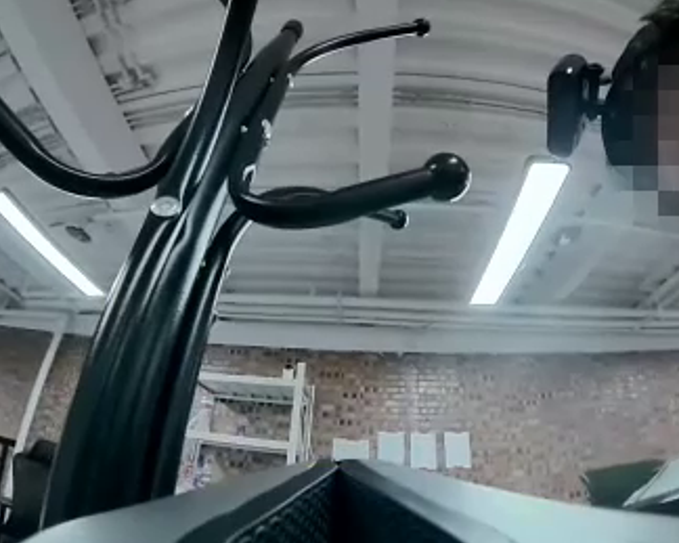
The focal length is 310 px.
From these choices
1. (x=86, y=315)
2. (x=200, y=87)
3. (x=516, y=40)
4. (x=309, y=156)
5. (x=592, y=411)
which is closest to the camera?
(x=516, y=40)

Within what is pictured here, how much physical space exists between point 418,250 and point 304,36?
1738mm

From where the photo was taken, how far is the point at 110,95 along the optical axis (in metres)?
1.550

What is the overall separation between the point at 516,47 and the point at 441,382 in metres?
2.537

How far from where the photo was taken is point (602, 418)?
2.315 metres

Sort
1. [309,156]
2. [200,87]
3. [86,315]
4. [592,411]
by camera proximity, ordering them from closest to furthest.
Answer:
1. [200,87]
2. [309,156]
3. [592,411]
4. [86,315]

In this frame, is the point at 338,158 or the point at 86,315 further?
the point at 86,315

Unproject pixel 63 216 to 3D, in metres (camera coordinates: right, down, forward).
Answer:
(-2.547, -0.564, 2.362)

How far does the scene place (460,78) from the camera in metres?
1.481

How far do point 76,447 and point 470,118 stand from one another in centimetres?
201.0

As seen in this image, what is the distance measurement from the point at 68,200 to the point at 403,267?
9.879ft

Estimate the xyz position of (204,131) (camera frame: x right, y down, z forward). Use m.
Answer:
(-0.065, -0.069, 0.141)

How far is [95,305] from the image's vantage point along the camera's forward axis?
10.233 feet

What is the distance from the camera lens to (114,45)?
4.376ft

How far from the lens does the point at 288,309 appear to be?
277.6 centimetres

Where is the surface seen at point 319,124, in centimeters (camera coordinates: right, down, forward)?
(-11.3, -86.6, 177.9)

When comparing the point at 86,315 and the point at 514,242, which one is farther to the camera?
the point at 86,315

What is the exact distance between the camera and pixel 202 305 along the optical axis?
13.0 cm

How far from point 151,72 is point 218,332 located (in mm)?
2354

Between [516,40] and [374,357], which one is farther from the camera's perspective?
[374,357]

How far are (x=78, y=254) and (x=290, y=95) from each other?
9.134 ft

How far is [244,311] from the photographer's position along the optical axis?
9.315 ft

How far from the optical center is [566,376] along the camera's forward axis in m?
2.608
